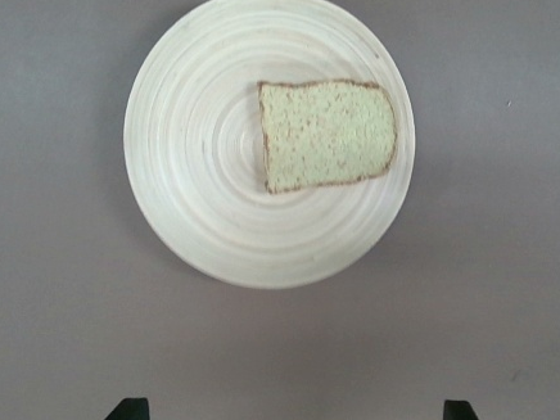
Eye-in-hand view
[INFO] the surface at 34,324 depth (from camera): 21.7 inches
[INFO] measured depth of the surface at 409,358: 24.9 inches
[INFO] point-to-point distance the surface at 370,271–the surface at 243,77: 10.6 inches
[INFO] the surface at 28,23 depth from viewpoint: 19.9 inches
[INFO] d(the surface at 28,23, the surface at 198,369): 15.7 inches
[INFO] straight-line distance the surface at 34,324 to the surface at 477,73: 22.6 inches
